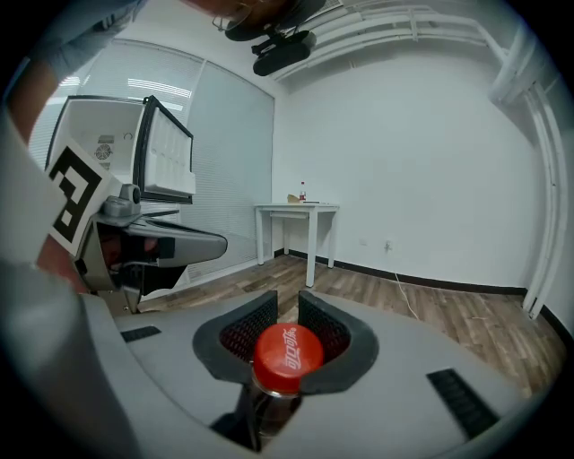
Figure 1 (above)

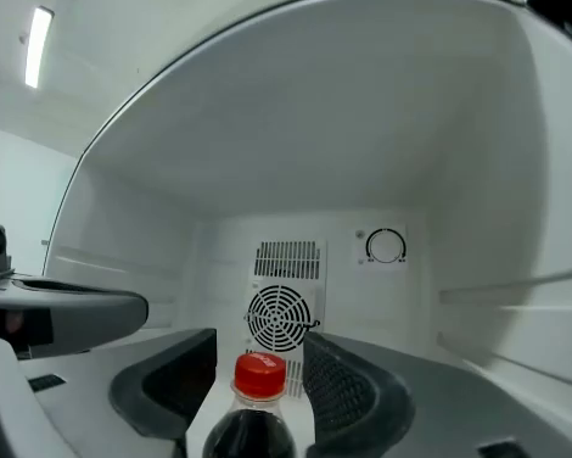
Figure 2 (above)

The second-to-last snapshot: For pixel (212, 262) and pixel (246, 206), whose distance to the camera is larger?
pixel (246, 206)

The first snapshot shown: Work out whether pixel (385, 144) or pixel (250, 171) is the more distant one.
pixel (250, 171)

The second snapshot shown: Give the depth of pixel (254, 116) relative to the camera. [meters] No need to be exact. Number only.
0.1

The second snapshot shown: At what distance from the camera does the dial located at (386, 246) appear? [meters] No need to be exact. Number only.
0.2

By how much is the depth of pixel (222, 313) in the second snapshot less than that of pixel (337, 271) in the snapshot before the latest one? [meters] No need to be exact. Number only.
1.2

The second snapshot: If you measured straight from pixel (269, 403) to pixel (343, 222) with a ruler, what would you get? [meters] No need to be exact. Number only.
0.2

